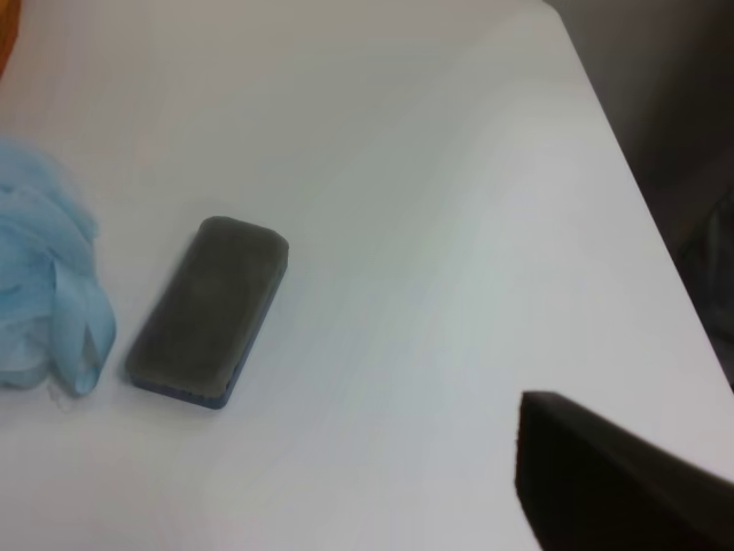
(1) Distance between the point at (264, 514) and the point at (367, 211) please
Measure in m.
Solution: 0.229
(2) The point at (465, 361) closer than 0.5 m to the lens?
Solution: Yes.
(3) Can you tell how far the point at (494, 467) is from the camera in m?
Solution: 0.381
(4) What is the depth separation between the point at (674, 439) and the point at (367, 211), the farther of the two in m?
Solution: 0.098
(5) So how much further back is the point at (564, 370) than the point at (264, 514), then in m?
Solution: 0.075
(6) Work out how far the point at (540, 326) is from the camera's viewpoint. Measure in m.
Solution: 0.446
